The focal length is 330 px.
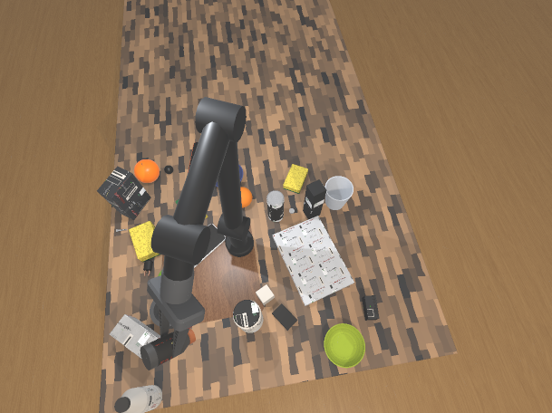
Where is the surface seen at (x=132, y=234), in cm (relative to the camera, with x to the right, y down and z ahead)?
(-45.7, 8.9, 105.4)

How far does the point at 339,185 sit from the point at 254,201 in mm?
297

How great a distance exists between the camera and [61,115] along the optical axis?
2.218 meters

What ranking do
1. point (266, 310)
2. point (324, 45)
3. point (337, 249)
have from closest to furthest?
point (266, 310)
point (337, 249)
point (324, 45)

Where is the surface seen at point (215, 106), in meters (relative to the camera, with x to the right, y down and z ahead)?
(-0.110, -0.181, 0.598)

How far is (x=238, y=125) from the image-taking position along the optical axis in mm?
617

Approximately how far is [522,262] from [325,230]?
1347 millimetres

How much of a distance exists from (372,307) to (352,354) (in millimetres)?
143

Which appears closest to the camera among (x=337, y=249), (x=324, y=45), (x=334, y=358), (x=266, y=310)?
(x=334, y=358)

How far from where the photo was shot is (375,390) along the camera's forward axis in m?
1.490

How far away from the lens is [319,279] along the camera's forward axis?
1.008 metres

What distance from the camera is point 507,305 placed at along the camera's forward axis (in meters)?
1.644

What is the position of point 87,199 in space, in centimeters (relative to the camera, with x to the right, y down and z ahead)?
(-110.5, -4.0, 193.9)

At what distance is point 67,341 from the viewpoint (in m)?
1.601

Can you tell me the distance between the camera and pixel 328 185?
1.086m

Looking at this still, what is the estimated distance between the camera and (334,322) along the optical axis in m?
0.968

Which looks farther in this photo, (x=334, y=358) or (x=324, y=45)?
(x=324, y=45)

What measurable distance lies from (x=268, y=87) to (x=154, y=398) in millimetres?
1159

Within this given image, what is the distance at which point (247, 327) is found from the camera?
84.2 centimetres

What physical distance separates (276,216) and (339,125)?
0.482 metres

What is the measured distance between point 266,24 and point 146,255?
1.191m
